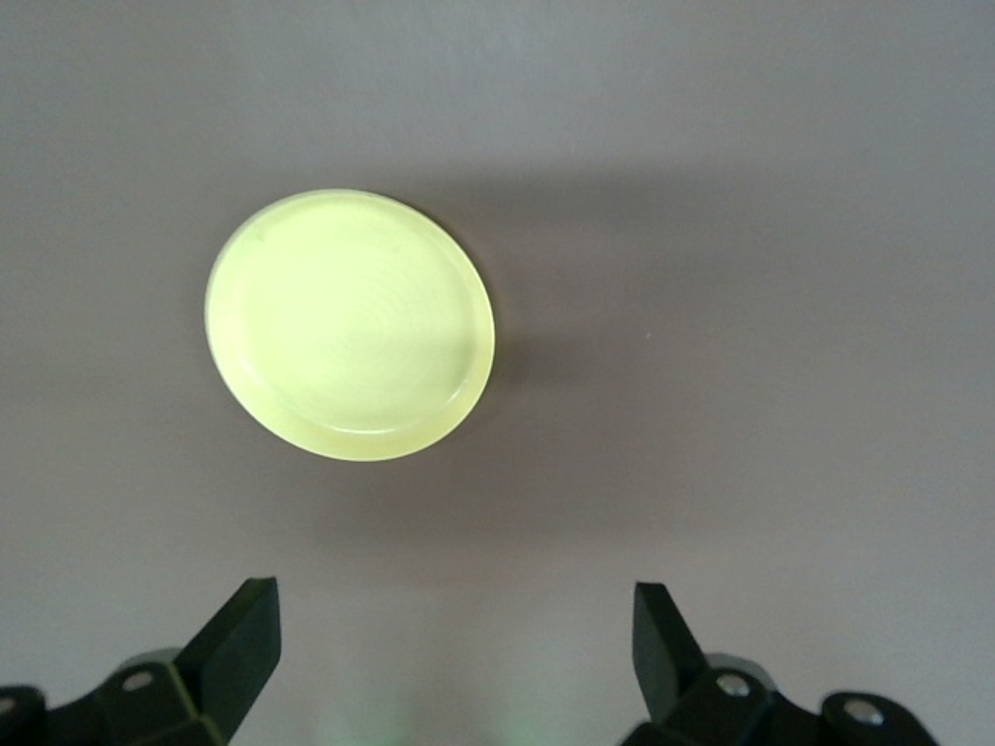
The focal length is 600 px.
Query: teleop here, will the yellow plate at <350, 319> fit between the pads at 15 in open?
Result: Yes
Query: The yellow plate at <350, 319> — depth in inches? Leave out the unit.
Result: 15.8
